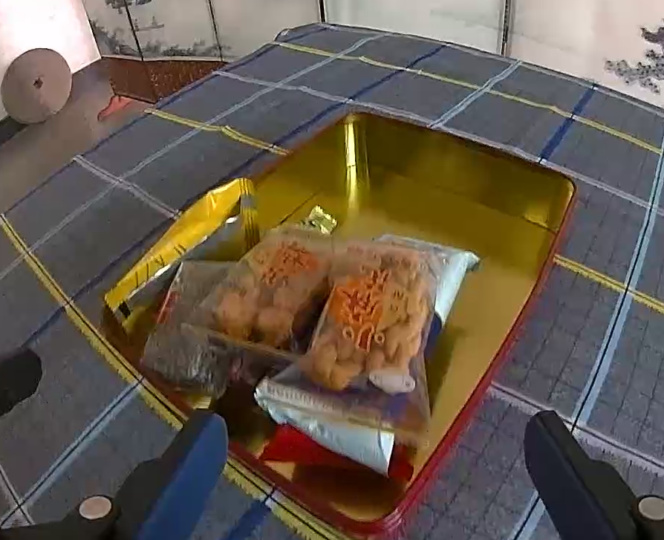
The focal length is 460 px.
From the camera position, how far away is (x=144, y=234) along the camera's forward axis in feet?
1.09

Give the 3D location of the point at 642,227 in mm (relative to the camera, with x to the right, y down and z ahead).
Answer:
(231, -34, 284)

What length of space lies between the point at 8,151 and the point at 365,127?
2695mm

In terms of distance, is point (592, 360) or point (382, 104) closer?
point (592, 360)

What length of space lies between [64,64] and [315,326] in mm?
2939

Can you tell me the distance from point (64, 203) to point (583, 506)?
45.1cm

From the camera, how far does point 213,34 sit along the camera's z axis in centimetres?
140.6

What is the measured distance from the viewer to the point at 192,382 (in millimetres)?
179

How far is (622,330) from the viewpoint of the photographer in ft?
0.74

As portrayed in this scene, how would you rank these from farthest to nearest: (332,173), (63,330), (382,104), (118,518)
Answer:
(382,104) → (332,173) → (63,330) → (118,518)

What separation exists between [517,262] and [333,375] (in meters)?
0.17

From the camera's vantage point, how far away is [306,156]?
0.30m

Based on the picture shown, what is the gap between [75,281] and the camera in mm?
304

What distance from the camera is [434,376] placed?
0.738 feet

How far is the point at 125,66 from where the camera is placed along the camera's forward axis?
182.3cm

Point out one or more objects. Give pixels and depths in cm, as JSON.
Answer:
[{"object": "yellow foil pack", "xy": [180, 241], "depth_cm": 22.1}, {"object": "grey pack", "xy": [180, 353], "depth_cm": 18.5}, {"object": "white pack", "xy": [336, 429], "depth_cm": 15.7}]

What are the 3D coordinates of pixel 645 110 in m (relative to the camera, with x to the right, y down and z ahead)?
(0.358, -0.192, 0.416)

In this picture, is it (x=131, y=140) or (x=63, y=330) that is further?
(x=131, y=140)
